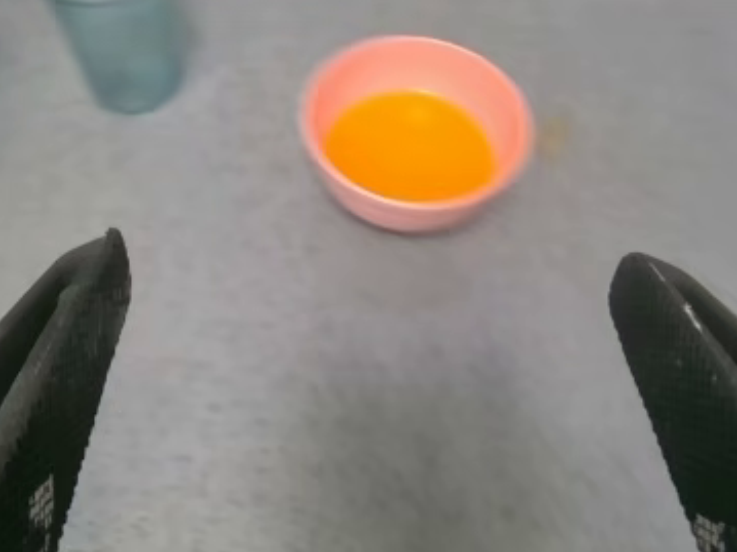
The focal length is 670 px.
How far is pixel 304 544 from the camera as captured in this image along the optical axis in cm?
37.0

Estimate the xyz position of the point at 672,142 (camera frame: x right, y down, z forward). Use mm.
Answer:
(236, -104, 542)

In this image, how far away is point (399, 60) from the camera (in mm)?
481

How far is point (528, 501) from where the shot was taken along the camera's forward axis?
1.289 feet

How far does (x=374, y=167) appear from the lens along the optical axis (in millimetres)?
480

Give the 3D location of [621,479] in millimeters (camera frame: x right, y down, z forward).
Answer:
(149, 121, 405)

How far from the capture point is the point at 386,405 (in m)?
0.41

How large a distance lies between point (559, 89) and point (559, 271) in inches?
6.90

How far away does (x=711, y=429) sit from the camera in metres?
0.10

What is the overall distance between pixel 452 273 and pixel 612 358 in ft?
0.38

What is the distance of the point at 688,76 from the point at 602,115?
9.3 cm

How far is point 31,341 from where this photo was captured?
0.293ft

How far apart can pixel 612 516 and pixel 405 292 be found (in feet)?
0.60

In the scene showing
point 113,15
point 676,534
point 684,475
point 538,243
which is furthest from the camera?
point 538,243

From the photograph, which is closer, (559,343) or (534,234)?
(559,343)

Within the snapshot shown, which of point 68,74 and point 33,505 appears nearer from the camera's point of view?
point 33,505

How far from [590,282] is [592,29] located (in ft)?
0.84

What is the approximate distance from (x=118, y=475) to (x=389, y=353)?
7.17 inches

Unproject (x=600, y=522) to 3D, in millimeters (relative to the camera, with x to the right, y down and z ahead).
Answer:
(133, 142, 391)

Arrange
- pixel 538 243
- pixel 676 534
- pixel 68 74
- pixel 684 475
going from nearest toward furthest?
1. pixel 684 475
2. pixel 676 534
3. pixel 538 243
4. pixel 68 74

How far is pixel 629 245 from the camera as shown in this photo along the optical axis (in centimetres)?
48.9

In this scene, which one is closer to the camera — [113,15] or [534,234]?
[113,15]

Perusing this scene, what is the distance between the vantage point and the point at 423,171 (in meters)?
0.48
